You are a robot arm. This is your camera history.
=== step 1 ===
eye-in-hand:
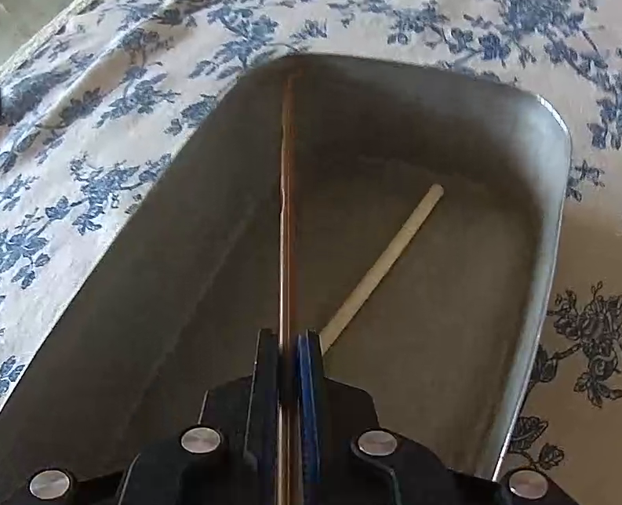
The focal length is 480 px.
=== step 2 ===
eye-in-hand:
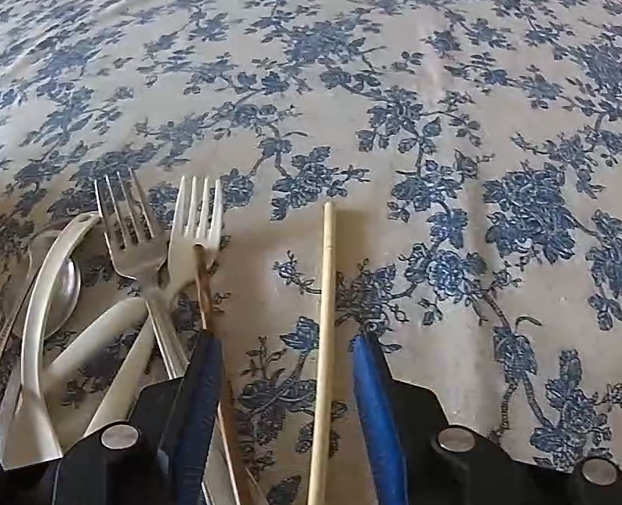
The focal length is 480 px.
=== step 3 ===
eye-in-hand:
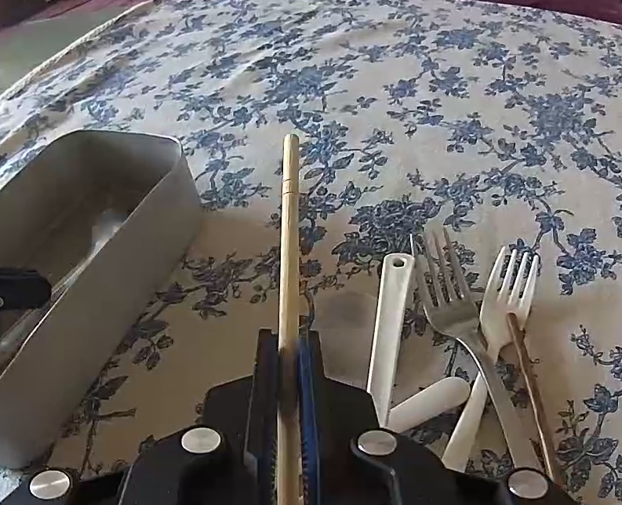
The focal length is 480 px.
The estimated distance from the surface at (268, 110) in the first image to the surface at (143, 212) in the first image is seven centimetres.
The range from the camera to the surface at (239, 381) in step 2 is eighteen centimetres.
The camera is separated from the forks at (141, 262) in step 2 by twenty-one centimetres.
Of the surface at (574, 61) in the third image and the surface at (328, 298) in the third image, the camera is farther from the surface at (574, 61) in the third image.
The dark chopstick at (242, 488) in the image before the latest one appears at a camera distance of fifteen centimetres.
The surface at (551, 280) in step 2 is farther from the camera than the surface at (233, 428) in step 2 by three centimetres.
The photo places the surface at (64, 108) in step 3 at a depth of forty-seven centimetres.
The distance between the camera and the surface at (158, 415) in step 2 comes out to eight centimetres.
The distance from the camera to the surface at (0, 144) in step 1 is twenty-eight centimetres.
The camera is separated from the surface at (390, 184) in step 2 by twenty-four centimetres.
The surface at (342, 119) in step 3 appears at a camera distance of thirty-seven centimetres.
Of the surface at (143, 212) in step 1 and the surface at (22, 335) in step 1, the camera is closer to the surface at (143, 212) in step 1.
